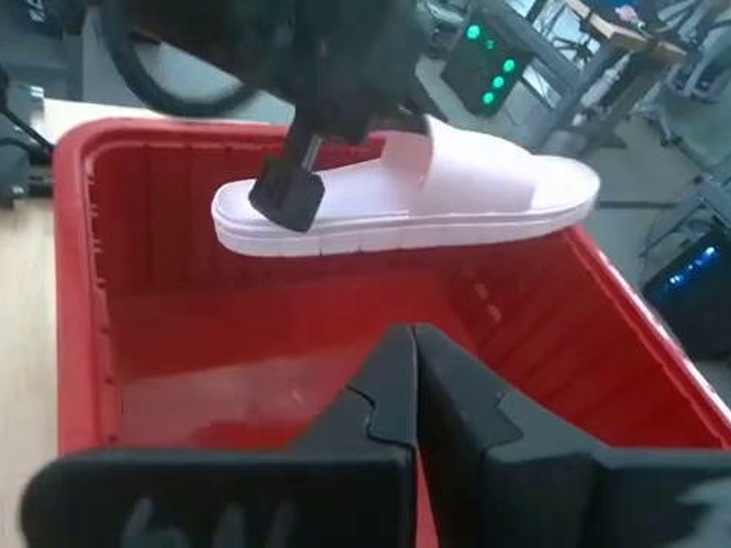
Could you check if the held slide at pixel (402, 201) is closer to the camera than 0.2 m? Reply YES or NO.
Answer:
NO.
How far away does the surface at (535, 113) sit from the point where this was shot?
Answer:
About 3.62 m.
depth of the surface at (472, 31)
Answer:
About 3.61 m.
Which is more close to camera, the surface at (695, 69) or the surface at (469, 382)?
Answer:
The surface at (469, 382).
what is distance of the surface at (684, 286) to the camera
Answer:
About 2.50 m.
Length of the straight line joining the held slide at pixel (402, 201) and the surface at (463, 422)?
Answer:
About 0.25 m.
Say how far the surface at (695, 69) is from the surface at (535, 113).
Answer:
About 1.36 m.
